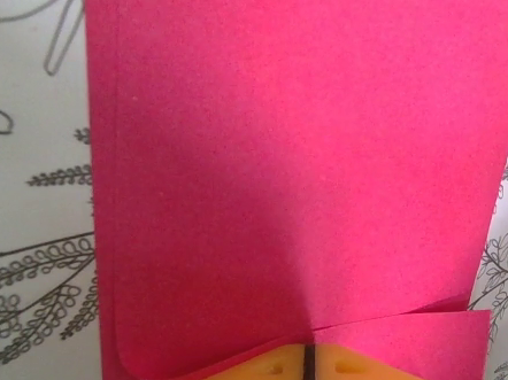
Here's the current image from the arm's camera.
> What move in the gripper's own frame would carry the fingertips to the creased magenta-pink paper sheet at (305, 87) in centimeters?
Estimate: 0.1 centimetres to the left, 5.6 centimetres up and 0.5 centimetres forward.
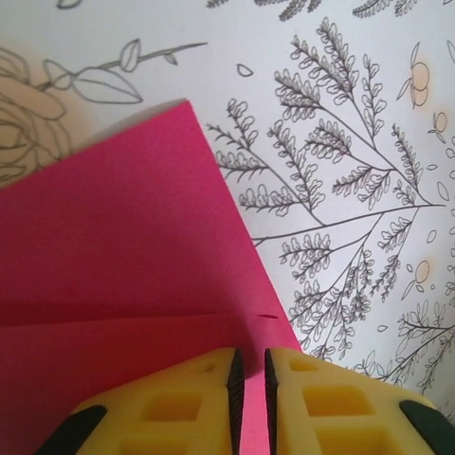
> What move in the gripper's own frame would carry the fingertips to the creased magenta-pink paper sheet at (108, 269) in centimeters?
Estimate: 2.8 centimetres to the left, 3.3 centimetres up and 0.9 centimetres back.
